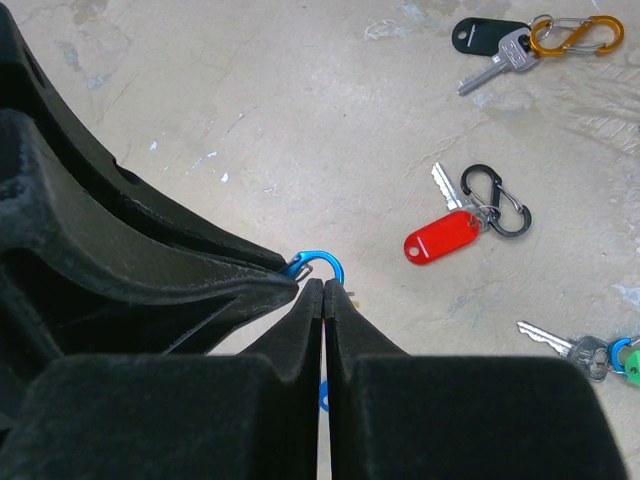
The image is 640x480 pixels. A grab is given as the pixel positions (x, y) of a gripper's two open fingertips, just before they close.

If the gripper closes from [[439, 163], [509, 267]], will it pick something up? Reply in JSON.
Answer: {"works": false, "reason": "slips"}

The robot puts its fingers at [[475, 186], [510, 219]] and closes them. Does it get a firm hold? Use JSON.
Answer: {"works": false, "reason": "too_narrow"}

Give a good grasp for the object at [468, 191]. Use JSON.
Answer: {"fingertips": [[447, 159], [543, 247]]}

